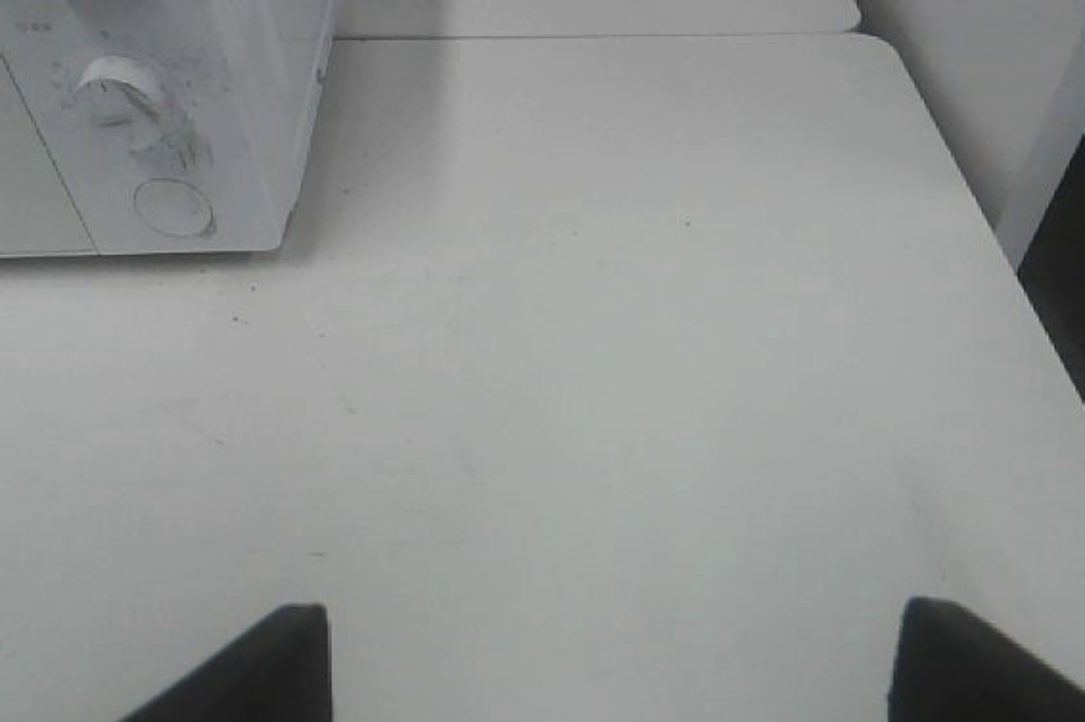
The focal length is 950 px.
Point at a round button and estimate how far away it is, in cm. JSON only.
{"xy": [173, 205], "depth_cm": 48.0}
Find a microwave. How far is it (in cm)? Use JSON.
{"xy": [160, 115], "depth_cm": 42.5}
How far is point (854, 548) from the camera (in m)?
0.416
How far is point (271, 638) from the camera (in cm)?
10.3
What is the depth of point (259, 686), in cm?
9.5
